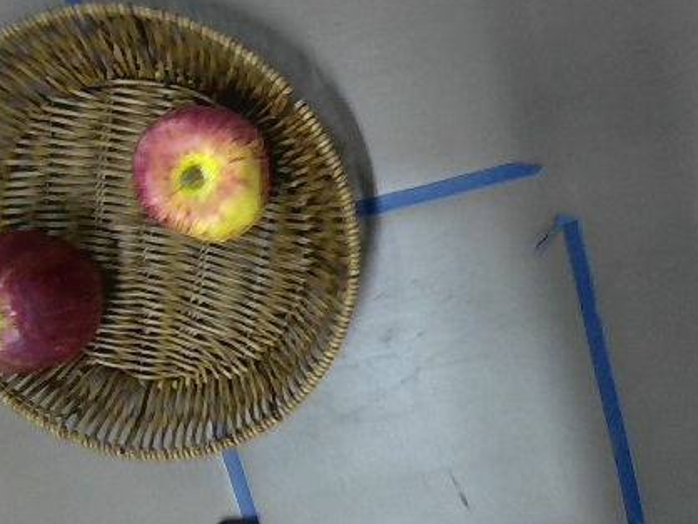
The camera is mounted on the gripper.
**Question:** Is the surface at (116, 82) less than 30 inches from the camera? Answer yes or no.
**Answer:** yes

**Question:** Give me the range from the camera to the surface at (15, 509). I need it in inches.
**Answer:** 20.5 inches

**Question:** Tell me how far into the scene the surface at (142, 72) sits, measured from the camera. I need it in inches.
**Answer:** 17.3 inches

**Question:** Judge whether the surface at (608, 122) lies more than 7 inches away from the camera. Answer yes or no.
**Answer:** yes

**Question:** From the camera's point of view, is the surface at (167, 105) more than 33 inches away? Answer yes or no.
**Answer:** no

